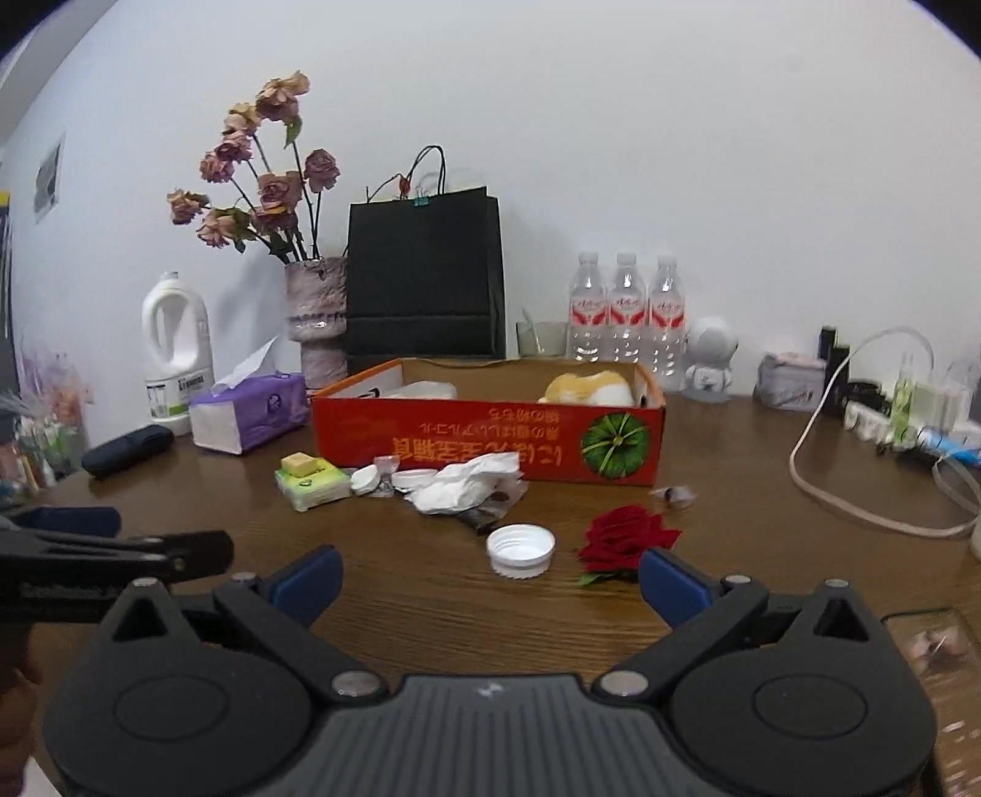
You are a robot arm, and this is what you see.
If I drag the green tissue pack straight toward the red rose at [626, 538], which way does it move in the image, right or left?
Right
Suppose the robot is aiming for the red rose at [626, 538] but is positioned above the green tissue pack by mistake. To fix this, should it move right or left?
Right
